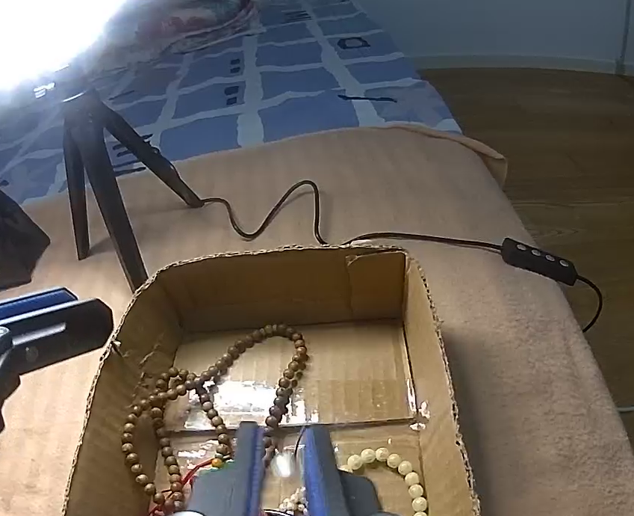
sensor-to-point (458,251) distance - 36.1 cm
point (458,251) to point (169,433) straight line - 25.7 cm
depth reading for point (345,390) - 26.6 cm
